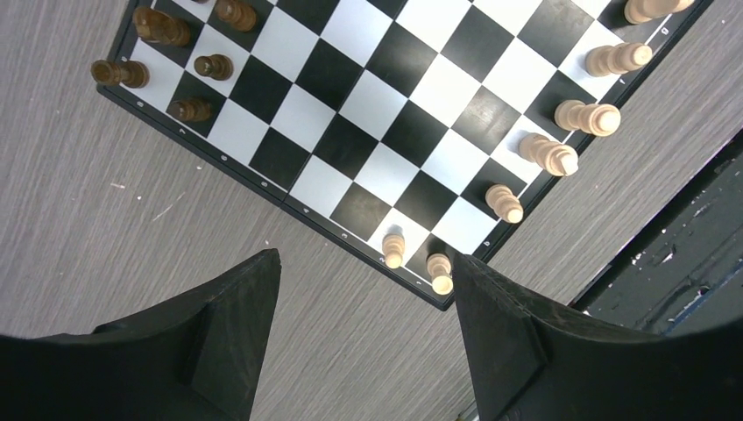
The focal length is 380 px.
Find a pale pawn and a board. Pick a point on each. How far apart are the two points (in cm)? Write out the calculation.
Pale pawn: at (620, 59), depth ≈ 18.9 cm
Board: at (380, 101), depth ≈ 23.6 cm
Gap across the image ≈ 12.0 cm
Depth gap = 23.6 − 18.9 = 4.7 cm
Straight-line distance = √(gap across the image² + depth gap²) = √(12.0² + 4.7²) = 12.9 cm
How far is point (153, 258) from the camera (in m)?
0.301
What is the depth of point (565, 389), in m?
0.064
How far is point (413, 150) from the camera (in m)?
0.243
